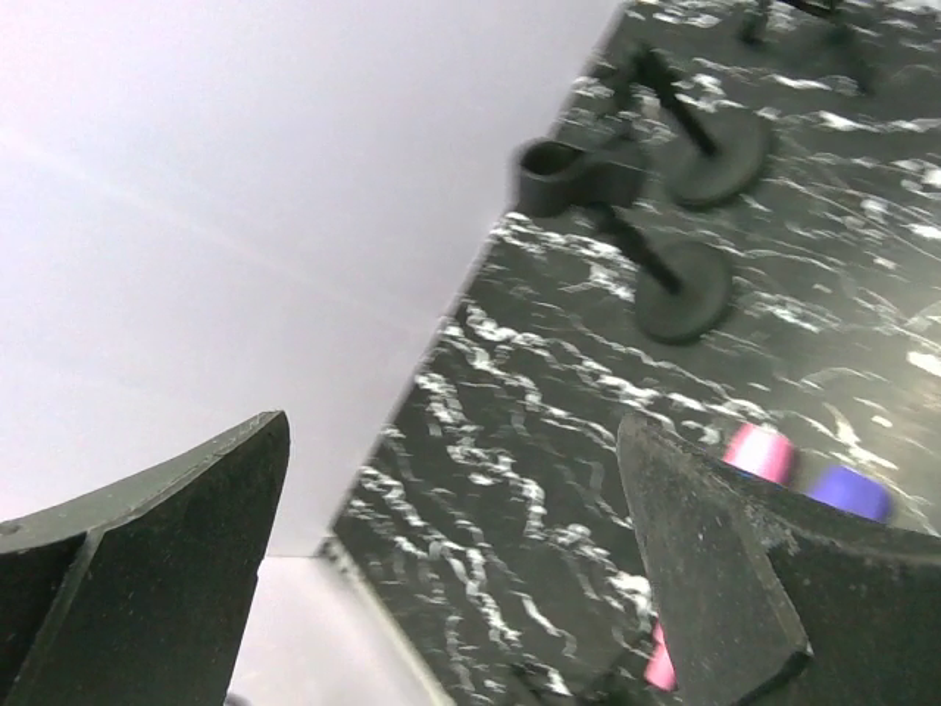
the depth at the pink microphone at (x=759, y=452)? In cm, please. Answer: 47.0 cm.
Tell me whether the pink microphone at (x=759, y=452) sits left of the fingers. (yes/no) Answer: No.
